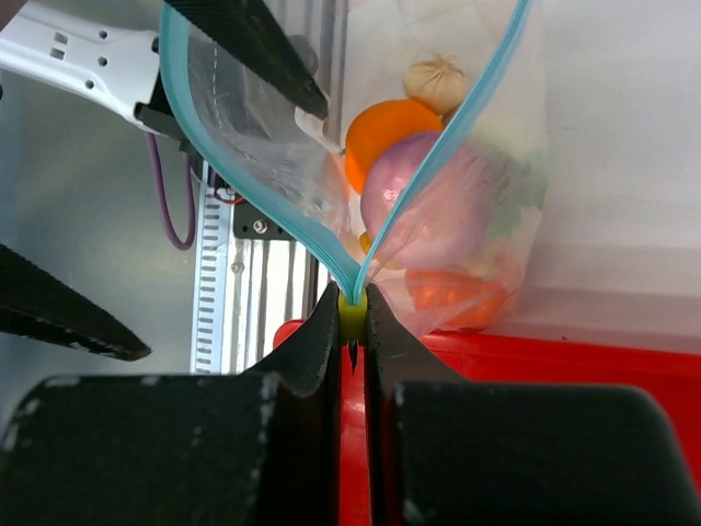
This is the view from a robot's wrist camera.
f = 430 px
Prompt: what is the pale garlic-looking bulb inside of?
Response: a clear plastic bag

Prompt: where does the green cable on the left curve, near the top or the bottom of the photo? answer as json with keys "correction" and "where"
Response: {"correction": "the cable is purple, not green", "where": "nearer the top"}

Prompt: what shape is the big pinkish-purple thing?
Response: it's round, like a ball.

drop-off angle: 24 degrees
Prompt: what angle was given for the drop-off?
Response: 24 degrees

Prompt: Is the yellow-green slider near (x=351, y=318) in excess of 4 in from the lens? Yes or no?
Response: Yes

